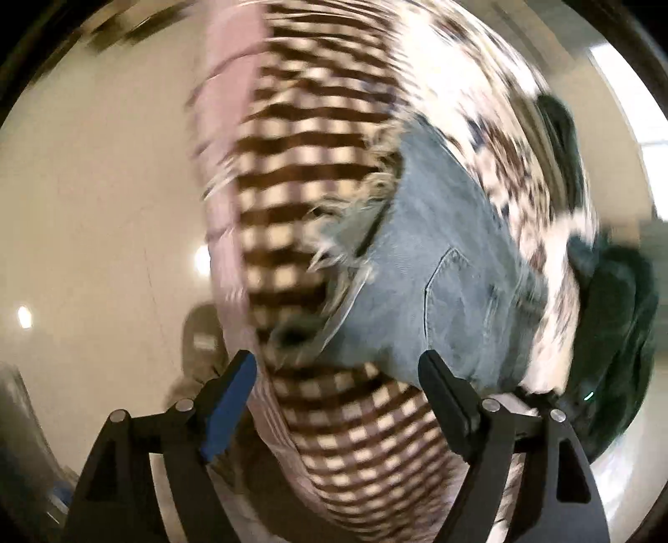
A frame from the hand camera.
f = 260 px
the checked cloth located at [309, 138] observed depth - 7 inches
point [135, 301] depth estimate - 8 inches
